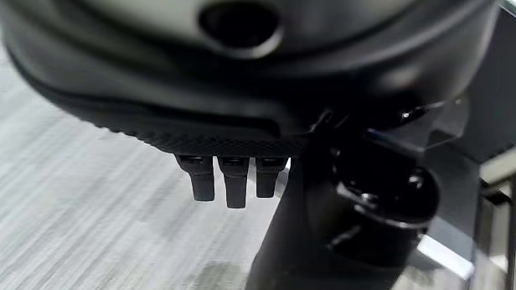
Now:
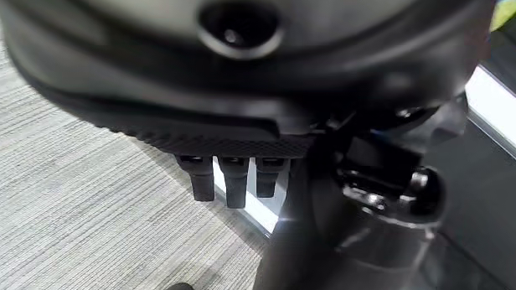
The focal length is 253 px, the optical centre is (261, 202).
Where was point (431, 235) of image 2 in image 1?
on the gripper
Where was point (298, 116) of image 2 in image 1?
on the gripper
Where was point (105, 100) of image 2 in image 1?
on the gripper
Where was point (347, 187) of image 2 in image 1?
on the gripper
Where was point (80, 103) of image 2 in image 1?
on the gripper
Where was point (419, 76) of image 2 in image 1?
on the gripper
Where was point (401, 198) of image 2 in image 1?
on the gripper
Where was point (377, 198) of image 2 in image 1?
on the gripper
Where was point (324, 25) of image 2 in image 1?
on the gripper
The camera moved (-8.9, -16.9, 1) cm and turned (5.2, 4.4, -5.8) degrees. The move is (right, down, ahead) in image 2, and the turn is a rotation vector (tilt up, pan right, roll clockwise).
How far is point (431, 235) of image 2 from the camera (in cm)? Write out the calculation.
In image 1: it moves with the camera, so can't triangulate
Depth by eye ≈ 6.1 cm
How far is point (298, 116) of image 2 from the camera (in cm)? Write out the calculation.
In image 1: it moves with the camera, so can't triangulate
Depth by eye ≈ 6.0 cm
